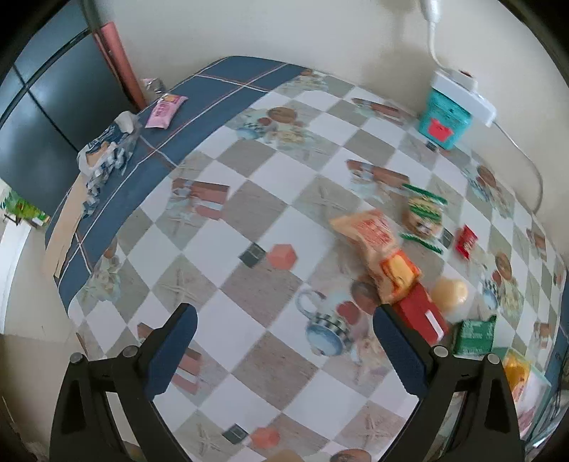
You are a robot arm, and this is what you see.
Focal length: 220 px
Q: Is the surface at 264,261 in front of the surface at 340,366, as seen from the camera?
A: nope
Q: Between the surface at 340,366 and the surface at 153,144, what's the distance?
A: 0.440 m
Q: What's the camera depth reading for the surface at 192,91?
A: 0.374 m
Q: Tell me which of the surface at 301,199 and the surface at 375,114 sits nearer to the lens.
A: the surface at 301,199
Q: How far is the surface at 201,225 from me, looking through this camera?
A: 0.250 m
